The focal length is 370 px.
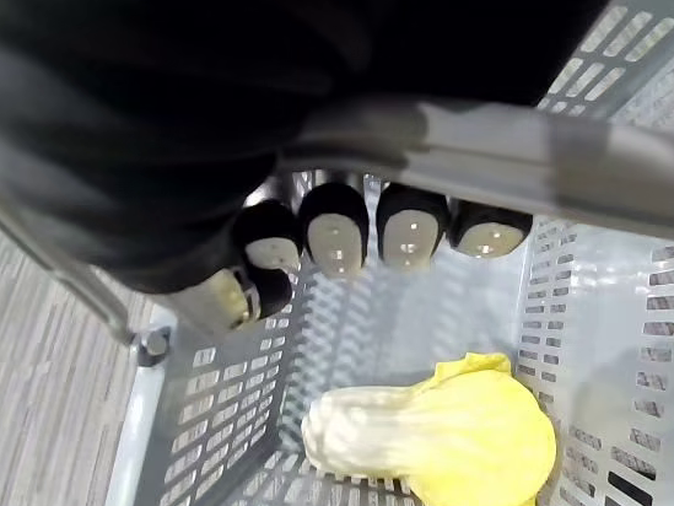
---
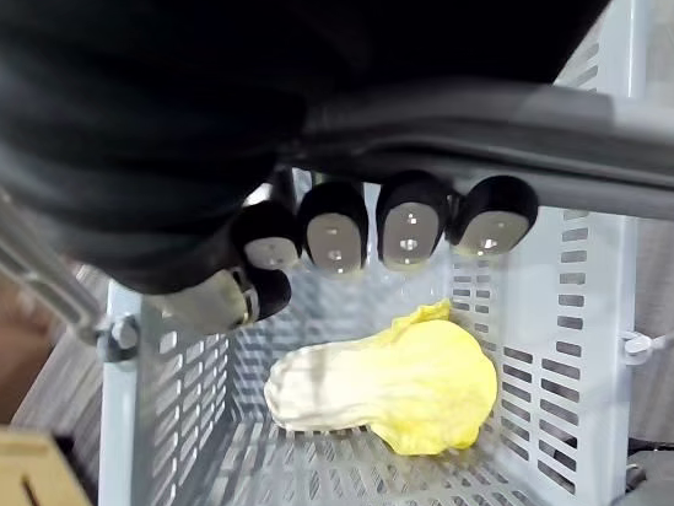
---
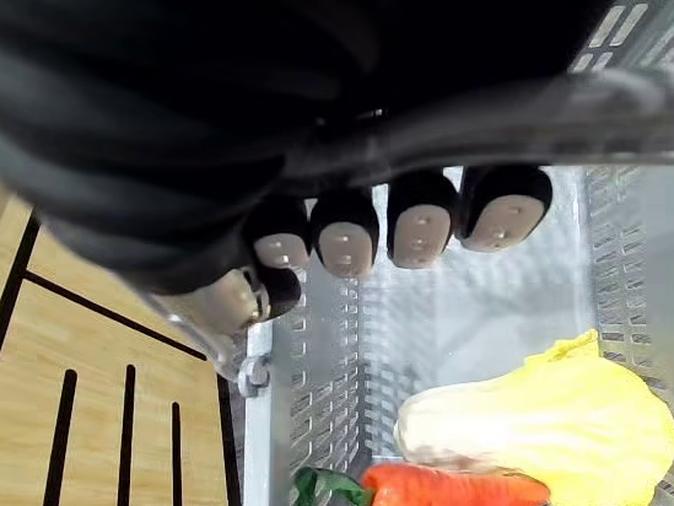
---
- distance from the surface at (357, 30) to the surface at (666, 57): 256 millimetres.
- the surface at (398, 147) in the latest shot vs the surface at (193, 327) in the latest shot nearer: The surface at (398, 147) in the latest shot.
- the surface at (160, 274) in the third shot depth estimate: 76 millimetres.
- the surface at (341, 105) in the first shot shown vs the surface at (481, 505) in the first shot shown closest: The surface at (341, 105) in the first shot shown.
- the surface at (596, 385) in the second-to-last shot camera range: 200 millimetres.
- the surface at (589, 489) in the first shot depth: 199 millimetres.
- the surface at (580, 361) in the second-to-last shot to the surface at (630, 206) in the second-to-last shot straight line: 160 millimetres.
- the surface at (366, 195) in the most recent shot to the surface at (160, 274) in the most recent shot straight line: 49 millimetres.
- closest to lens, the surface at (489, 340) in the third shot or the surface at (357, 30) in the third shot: The surface at (357, 30) in the third shot.
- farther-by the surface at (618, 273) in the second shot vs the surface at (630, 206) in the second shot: 98 millimetres.
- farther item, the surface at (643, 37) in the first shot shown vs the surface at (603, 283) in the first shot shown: The surface at (603, 283) in the first shot shown.
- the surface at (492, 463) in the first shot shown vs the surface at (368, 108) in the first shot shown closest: The surface at (368, 108) in the first shot shown.
